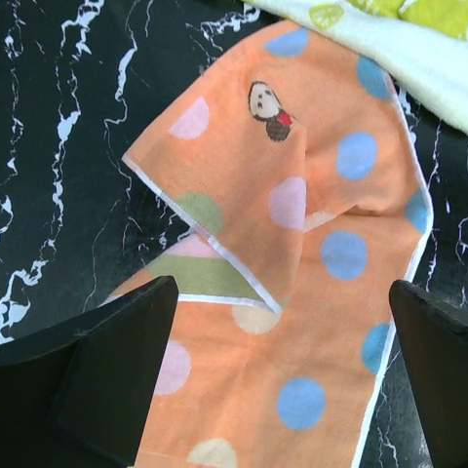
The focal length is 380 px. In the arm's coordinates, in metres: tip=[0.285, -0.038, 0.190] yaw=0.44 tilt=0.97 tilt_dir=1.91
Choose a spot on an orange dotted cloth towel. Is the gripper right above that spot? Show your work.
Orange dotted cloth towel: at (283, 155)
Going straight down, the gripper lands at: (258, 280)
Offset right in the picture: about 0.020 m
Offset up in the picture: about 0.102 m
Picture right, in the arm's axes = (cos(yaw), sin(yaw)) = (cos(0.44), sin(0.44)) = (0.905, 0.426)
Picture up, in the arm's axes = (-sin(yaw), cos(yaw)) = (-0.426, 0.905)
Move = offset right * picture right + offset up * picture up = 0.020 * (0.905, 0.426) + 0.102 * (-0.426, 0.905) = (-0.025, 0.101) m
Target = tip + move = (0.285, -0.038) + (-0.025, 0.101) = (0.260, 0.063) m
Length of the move = sqrt((-0.025)^2 + 0.101^2) = 0.104 m
Lined up (within 0.02 m)? 0.104 >= 0.02, so no
